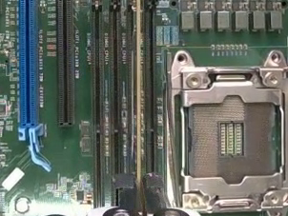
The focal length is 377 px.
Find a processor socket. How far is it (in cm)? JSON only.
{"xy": [230, 133], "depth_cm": 21.9}
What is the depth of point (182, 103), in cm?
21.5
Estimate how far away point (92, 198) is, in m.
0.22
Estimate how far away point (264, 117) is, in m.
0.22
